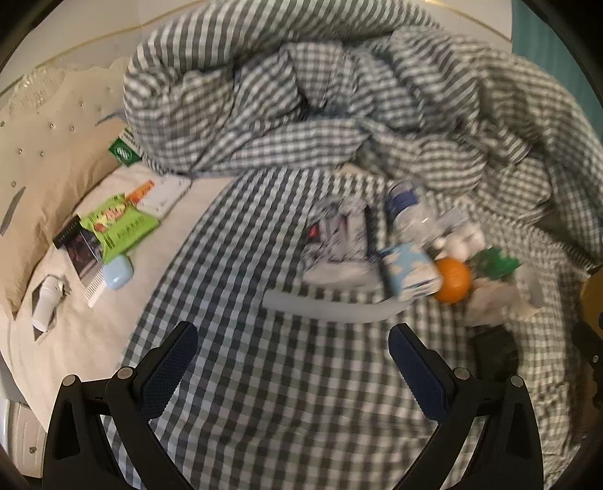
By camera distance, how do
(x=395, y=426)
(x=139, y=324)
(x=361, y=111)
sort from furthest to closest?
(x=361, y=111)
(x=139, y=324)
(x=395, y=426)

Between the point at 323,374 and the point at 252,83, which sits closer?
the point at 323,374

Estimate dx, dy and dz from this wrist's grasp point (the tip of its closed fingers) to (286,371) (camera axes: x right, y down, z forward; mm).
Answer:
(-5, 72, 72)

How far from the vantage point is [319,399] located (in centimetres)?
18.6

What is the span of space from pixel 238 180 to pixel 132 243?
0.655 feet

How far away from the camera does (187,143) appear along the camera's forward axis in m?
0.302

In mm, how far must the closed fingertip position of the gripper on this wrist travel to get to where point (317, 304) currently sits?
116

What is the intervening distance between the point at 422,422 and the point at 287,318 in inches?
7.05

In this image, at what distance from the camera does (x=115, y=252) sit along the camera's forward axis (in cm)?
26.8

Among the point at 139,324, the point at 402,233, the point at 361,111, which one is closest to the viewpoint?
the point at 139,324

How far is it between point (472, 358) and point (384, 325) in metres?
0.120

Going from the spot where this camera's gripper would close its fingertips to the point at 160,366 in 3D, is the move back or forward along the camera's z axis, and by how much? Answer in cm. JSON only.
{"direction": "back", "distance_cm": 6.1}

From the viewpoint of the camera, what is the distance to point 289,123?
0.357 meters

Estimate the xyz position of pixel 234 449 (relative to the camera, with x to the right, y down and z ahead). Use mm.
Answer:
(-51, 169, 149)

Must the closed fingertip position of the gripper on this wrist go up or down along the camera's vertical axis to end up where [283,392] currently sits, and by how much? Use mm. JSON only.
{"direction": "down", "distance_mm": 89}

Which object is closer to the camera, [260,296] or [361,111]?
[260,296]

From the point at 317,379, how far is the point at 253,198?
26.3 cm

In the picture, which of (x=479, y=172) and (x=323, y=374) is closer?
(x=323, y=374)

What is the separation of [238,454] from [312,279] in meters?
0.194

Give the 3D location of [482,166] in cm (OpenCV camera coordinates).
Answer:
(34.4, -16.7, 29.2)

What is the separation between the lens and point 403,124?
1.027 feet

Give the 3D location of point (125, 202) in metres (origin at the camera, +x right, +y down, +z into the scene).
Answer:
(-0.283, -0.095, 0.312)

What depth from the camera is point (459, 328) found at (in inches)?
8.31

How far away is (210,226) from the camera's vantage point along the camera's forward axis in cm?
30.6

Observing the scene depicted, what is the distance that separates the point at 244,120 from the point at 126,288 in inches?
12.20

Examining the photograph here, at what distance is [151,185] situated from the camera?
0.393 m

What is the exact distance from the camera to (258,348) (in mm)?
216
